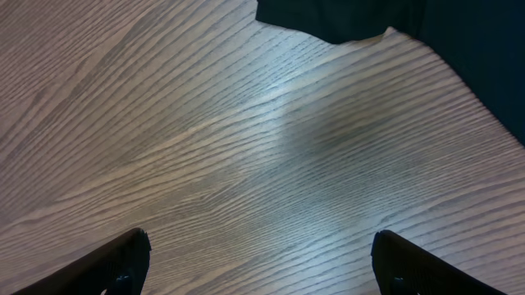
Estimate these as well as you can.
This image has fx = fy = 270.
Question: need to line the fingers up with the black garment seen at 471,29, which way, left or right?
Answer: That's right.

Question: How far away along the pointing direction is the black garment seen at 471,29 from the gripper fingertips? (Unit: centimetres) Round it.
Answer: Something like 16 centimetres.

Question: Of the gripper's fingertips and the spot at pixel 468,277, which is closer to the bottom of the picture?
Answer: The spot at pixel 468,277 is nearer the bottom of the picture than the gripper's fingertips.

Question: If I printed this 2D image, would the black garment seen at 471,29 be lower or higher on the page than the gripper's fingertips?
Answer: In the 2D image, the black garment seen at 471,29 appears higher than the gripper's fingertips.

